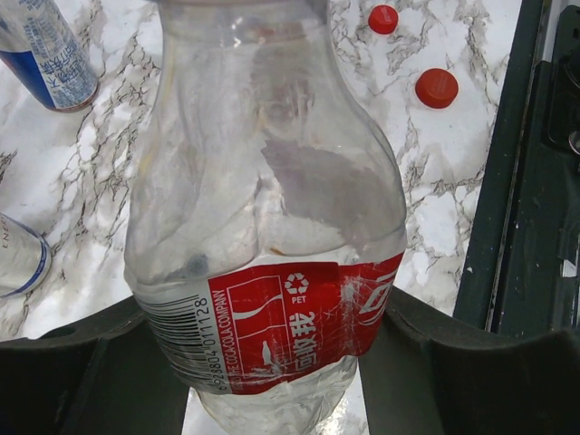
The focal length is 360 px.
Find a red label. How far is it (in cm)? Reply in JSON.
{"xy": [293, 317], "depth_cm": 7.8}
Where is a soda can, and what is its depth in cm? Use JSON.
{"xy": [41, 50], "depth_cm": 24.4}
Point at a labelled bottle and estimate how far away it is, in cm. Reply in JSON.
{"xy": [246, 271], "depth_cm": 7.4}
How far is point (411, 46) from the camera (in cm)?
36.9
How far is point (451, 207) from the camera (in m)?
0.31
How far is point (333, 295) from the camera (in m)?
0.08
